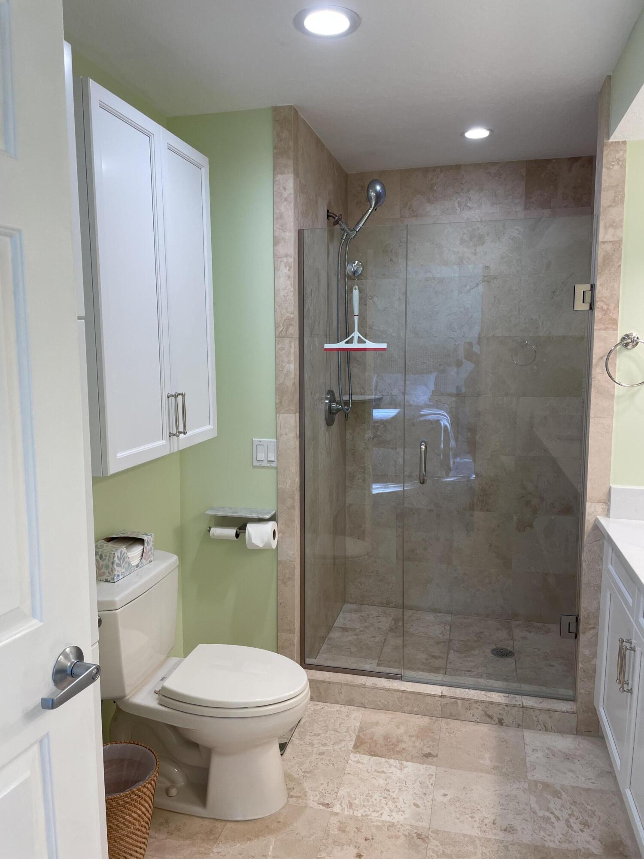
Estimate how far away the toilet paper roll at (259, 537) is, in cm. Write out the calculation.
Opposite edges: (244, 535), (278, 535)
Real size: about 13.4 cm
Size in the image = 278 - 244 = 34 px
Focal length: about 640 px
Distance from the camera = focal length * real size / size in the image = 640 * 13.4 / 34 = 252.2 cm
